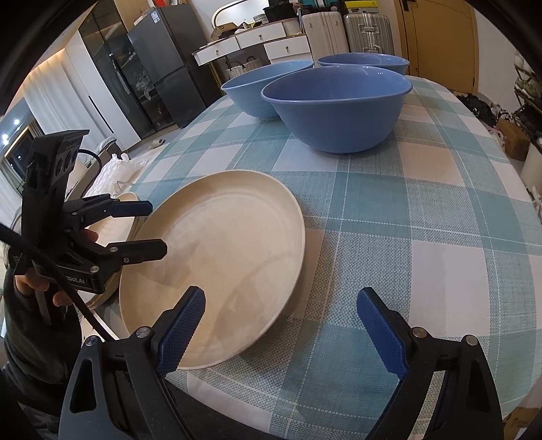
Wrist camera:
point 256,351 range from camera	6 inches
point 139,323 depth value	6 inches
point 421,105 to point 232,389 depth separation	6 inches
